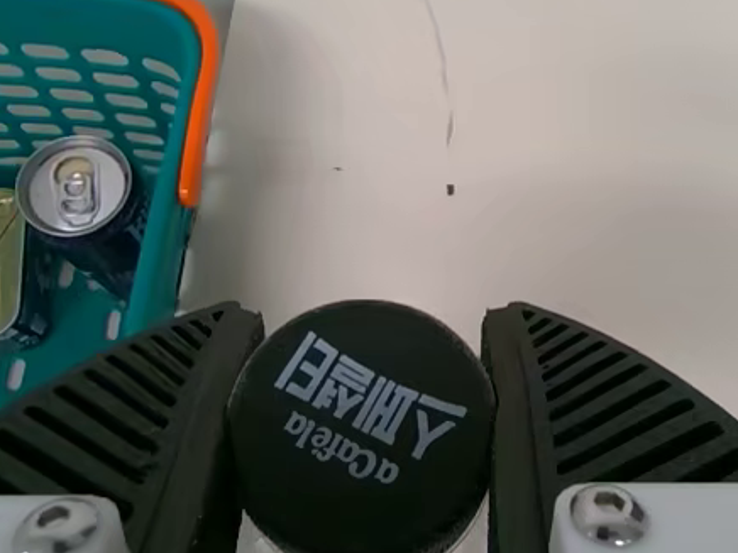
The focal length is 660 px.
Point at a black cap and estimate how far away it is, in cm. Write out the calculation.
Pixel: (363, 403)
Endpoints: (234, 441), (490, 441)
Apparent size = 490 - 234 = 256 px
Physical size: about 3.6 cm
Distance = focal length * physical size / apparent size = 660 * 3.6 / 256 = 9.3 cm
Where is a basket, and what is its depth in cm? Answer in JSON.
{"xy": [5, 56], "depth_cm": 36.9}
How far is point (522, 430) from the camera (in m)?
0.090
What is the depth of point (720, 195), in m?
0.358
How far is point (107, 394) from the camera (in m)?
0.094
